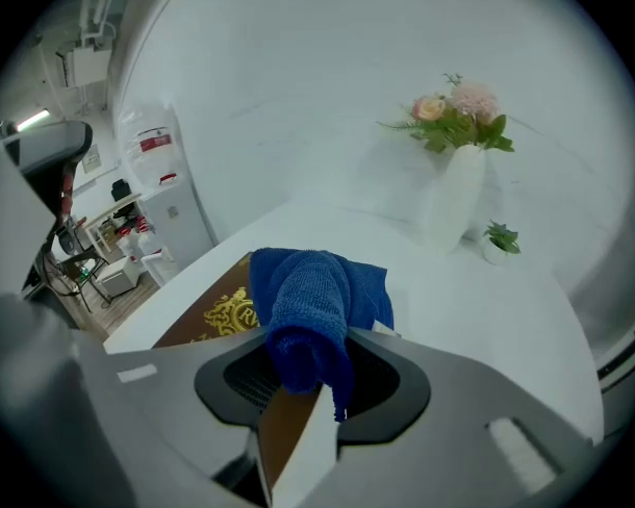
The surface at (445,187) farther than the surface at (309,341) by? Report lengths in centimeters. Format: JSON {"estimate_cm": 14.0}
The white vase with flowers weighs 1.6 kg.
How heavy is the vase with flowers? 1.6 kg
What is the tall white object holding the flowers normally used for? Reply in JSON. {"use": "holding and displaying flowers"}
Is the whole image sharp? No, the gripper parts nearest the camera at the lower left look blurry.
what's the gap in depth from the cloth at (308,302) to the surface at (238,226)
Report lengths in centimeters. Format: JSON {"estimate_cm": 62.5}
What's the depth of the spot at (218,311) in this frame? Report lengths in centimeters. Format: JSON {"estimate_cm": 13.8}
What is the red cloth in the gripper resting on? The cloth is blue, not red, and it rests on a brown item with gold decoration on the white table.
